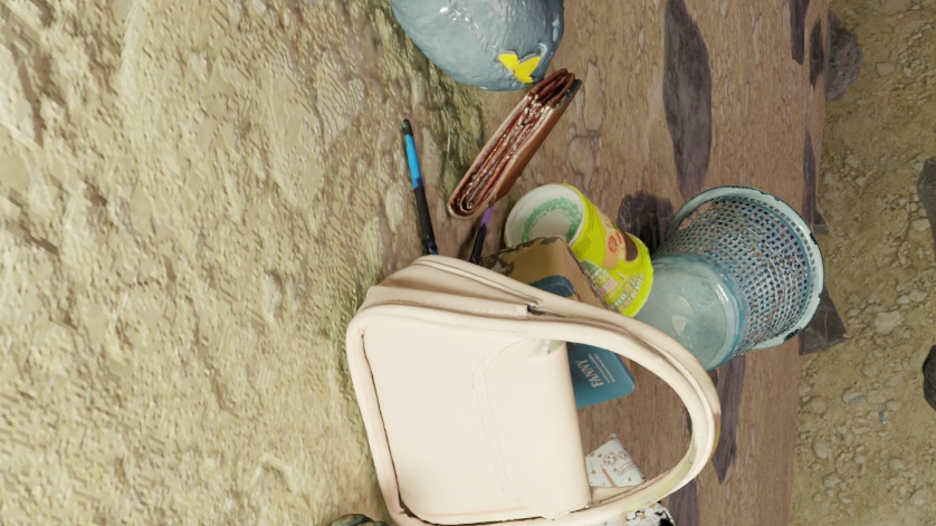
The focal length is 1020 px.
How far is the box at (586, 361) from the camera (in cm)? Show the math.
Edges: (516, 245), (619, 398)
Actual size ≈ 15.8 cm
Size in the image = √((619 - 516)² + (398 - 245)²) = 184 px
Depth = focal length · actual size / size in the image = 1020 · 15.8 / 184 = 87.6 cm
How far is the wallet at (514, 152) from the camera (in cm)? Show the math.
Edges: (566, 69), (460, 218)
Actual size ≈ 14.4 cm
Size in the image = √((566 - 460)² + (218 - 69)²) = 183 px
Depth = focal length · actual size / size in the image = 1020 · 14.4 / 183 = 80.3 cm
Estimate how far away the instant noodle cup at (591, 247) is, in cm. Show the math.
Edges: (516, 201), (652, 283)
Actual size ≈ 14.4 cm
Size in the image = √((652 - 516)² + (283 - 201)²) = 159 px
Depth = focal length · actual size / size in the image = 1020 · 14.4 / 159 = 92.4 cm
